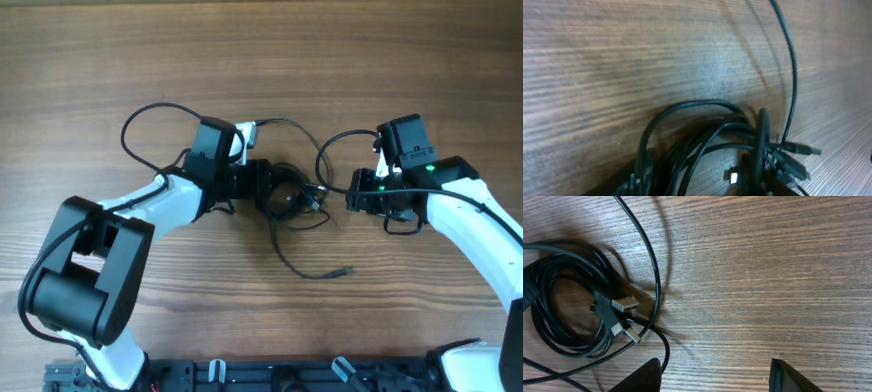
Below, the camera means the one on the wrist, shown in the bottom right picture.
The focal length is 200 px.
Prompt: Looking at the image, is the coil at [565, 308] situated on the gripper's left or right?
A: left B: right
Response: A

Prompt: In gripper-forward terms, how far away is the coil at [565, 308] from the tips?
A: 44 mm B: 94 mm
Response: B

